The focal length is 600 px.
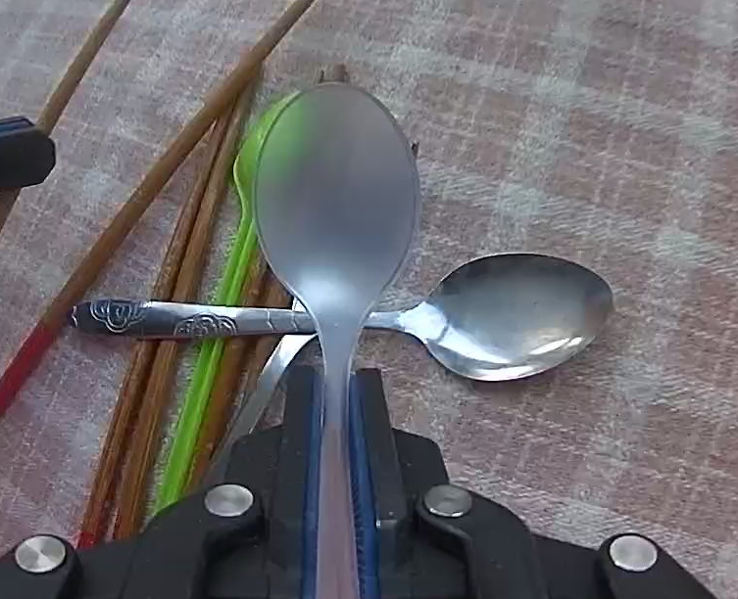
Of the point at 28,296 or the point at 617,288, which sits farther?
the point at 28,296

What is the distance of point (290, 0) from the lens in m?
0.21

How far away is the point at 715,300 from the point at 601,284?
38mm

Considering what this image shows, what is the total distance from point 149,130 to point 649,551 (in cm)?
20.6

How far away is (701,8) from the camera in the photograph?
0.544 ft

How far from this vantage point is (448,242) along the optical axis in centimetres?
17.1

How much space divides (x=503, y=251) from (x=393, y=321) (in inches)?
1.44

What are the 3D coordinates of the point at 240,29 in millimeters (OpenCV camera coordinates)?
(-48, -102, 209)

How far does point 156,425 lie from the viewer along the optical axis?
0.17m

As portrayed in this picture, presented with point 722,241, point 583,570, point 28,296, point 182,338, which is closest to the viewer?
point 583,570

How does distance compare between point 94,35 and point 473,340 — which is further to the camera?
point 94,35

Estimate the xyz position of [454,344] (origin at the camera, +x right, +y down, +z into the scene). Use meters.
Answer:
(0.022, 0.012, 0.156)

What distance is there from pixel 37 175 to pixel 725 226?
0.21 metres

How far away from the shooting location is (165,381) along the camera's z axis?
17.8cm

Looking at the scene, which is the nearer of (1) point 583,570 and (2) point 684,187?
(1) point 583,570

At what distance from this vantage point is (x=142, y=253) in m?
0.20

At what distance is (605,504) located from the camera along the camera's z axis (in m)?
0.14

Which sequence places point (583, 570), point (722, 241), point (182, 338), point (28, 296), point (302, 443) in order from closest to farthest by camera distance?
point (583, 570) < point (302, 443) < point (722, 241) < point (182, 338) < point (28, 296)

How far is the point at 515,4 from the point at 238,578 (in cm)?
18.9

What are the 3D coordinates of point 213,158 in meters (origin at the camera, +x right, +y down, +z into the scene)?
(-0.052, -0.047, 0.193)

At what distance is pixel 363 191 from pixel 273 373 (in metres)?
0.07

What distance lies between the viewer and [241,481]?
0.09 metres

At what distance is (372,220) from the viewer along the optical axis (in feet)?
0.41
